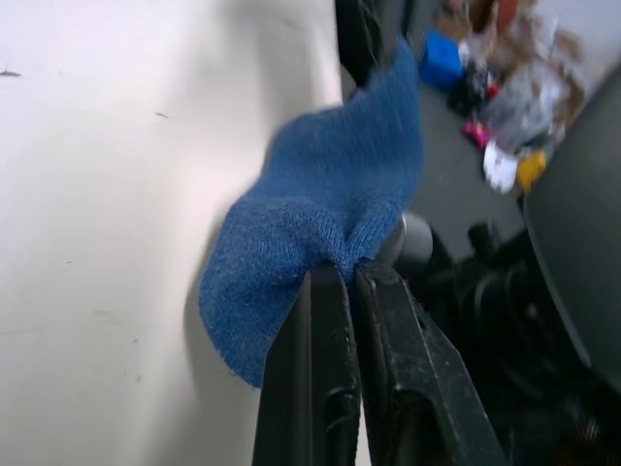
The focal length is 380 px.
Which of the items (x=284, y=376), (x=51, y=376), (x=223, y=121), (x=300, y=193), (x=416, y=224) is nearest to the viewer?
(x=284, y=376)

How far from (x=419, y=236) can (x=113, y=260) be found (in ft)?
1.003

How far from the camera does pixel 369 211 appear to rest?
11.3 centimetres

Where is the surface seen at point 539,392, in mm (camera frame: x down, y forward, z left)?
(109, 252, -153)

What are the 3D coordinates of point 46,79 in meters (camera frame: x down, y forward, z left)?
(-0.066, 0.171, 0.117)

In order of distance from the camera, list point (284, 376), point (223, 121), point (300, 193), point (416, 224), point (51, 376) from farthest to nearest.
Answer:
1. point (416, 224)
2. point (223, 121)
3. point (300, 193)
4. point (51, 376)
5. point (284, 376)

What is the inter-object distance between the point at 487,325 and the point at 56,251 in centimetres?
27.0

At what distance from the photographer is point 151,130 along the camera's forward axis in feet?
0.584

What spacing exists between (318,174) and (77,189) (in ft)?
0.307

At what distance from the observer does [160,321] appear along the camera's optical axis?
0.131 m

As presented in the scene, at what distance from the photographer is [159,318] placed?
131 millimetres

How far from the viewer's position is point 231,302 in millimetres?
116

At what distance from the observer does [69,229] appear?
138mm

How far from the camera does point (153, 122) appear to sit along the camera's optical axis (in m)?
0.181

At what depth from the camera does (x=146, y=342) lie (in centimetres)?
12.6

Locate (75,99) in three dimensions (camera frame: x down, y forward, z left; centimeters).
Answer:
(-5.7, 17.1, 10.4)

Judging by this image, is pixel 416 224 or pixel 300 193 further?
pixel 416 224

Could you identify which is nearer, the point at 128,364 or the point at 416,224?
the point at 128,364

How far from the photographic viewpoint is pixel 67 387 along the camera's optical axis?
11.1 cm

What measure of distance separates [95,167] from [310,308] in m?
0.128

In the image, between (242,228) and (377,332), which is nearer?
(377,332)

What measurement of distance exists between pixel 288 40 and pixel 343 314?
0.262 m

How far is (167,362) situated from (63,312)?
3.7 centimetres
